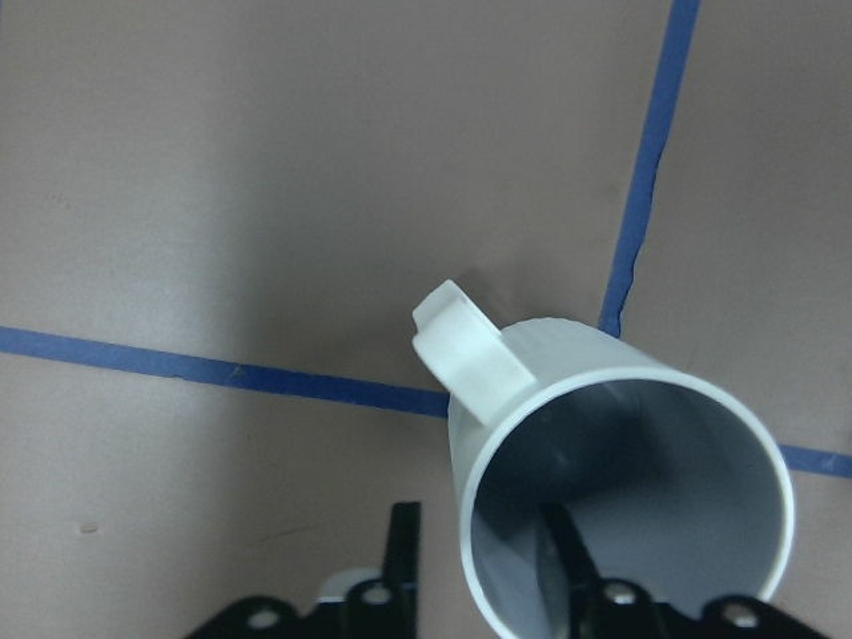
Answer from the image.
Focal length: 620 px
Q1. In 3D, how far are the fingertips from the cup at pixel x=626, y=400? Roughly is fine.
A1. Estimated at 4 inches.

